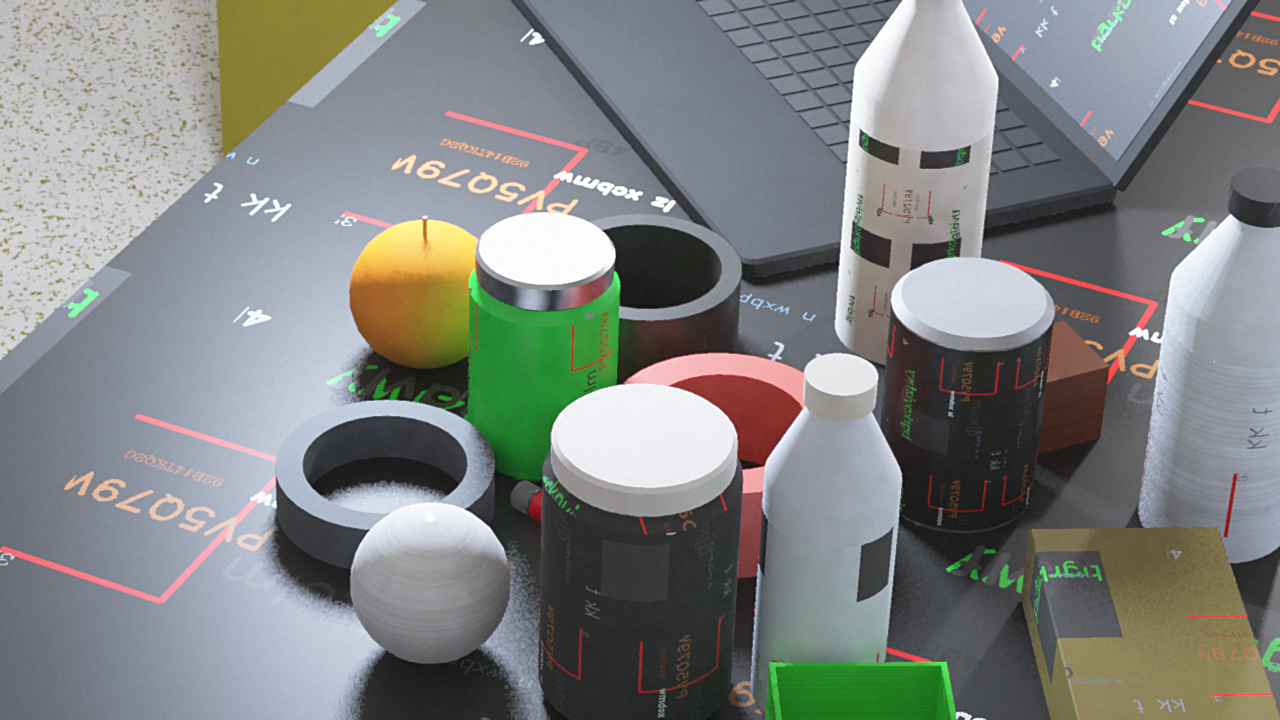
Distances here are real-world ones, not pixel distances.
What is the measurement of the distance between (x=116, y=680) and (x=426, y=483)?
0.195m

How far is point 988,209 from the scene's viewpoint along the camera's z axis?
182.9 cm

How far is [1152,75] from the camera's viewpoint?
73.09 inches

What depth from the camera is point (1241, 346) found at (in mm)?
1537

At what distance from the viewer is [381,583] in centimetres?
148.8

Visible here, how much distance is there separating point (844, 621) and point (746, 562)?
0.122m

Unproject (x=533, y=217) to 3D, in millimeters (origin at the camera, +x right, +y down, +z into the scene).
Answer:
(-49, -66, 1620)

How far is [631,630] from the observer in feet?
4.754

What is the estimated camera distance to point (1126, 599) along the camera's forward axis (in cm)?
151.5

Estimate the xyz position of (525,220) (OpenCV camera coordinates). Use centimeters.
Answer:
(-5.3, -6.5, 161.7)

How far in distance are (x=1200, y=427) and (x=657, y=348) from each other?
269 mm

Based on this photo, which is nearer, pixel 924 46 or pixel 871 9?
pixel 924 46

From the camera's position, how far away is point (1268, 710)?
145.7cm

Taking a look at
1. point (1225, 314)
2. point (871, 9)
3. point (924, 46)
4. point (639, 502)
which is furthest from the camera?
point (871, 9)

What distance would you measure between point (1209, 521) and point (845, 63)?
45.4cm

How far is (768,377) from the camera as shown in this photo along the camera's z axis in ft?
5.354

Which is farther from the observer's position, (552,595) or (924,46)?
(924,46)
